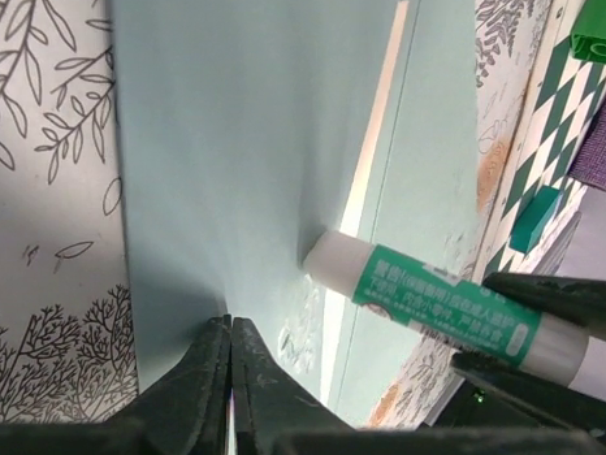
The glue stick, length end to end in inches? Roughly is fine. Reply in plain English. -> Measured along its longest side, the glue stick is about 3 inches.
